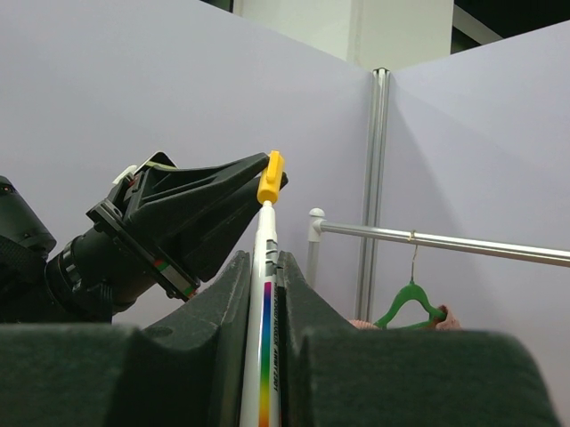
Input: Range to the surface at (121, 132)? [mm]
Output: 619 mm
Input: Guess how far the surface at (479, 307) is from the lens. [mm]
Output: 741 mm
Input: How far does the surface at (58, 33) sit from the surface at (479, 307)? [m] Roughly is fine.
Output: 0.86 m
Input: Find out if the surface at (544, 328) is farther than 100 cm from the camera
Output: nope
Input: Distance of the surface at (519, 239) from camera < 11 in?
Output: nope
